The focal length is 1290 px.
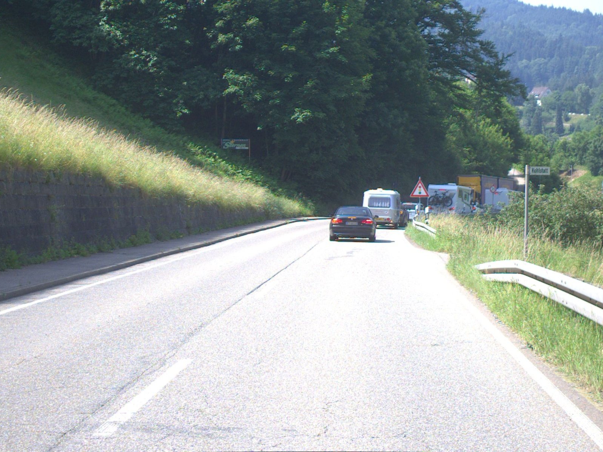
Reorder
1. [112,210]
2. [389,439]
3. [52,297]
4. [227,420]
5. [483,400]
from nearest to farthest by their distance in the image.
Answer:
[389,439] < [227,420] < [483,400] < [52,297] < [112,210]

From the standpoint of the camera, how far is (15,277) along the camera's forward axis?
22.9 meters

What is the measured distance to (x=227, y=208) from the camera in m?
60.0

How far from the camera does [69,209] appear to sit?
2993 cm

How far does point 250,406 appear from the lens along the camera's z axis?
32.1 feet

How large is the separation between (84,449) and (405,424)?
2321 mm

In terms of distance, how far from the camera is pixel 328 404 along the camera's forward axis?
32.2ft

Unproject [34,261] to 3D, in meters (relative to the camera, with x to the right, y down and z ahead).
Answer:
(-5.37, 0.70, 25.95)

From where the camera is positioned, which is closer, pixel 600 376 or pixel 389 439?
pixel 389 439

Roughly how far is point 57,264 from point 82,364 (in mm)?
15240

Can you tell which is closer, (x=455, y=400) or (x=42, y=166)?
(x=455, y=400)

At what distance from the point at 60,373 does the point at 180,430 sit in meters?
3.07

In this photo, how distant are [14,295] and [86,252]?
426 inches

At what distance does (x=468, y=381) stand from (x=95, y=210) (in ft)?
74.3

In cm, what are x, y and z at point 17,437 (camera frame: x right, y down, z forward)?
(-184, 136, 837)

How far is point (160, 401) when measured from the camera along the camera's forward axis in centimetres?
991

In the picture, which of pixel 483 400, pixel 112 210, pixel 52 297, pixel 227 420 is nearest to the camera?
pixel 227 420

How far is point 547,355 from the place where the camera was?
12711 mm

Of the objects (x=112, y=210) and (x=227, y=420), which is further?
(x=112, y=210)

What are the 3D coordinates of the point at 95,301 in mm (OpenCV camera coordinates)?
(-3099, 1138, 19464)

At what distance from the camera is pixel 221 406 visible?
9.71 metres

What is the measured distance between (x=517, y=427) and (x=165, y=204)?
35.2 m

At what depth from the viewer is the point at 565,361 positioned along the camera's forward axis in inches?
475
